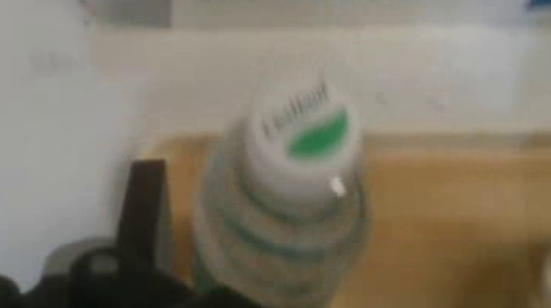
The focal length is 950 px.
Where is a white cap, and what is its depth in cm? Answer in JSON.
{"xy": [301, 135], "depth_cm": 26.2}
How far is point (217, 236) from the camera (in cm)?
30.3
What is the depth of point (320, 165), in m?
0.26
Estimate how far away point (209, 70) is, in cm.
47.8
